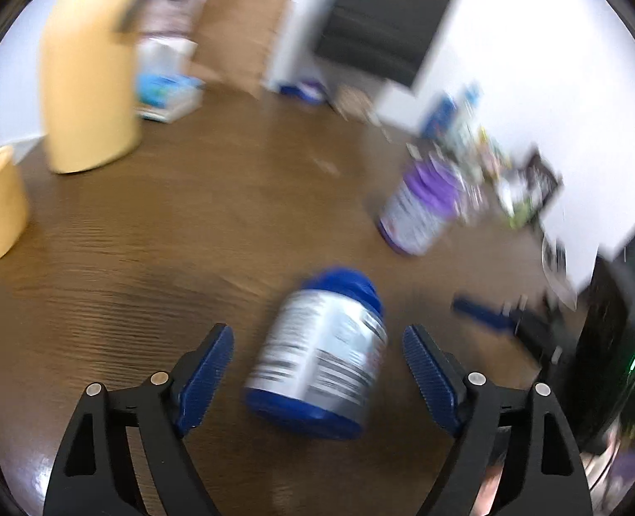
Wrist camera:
Could you estimate how far the brown wooden table seen at (173,251) is from the camera, in cm? Return JSON.
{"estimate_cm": 18}
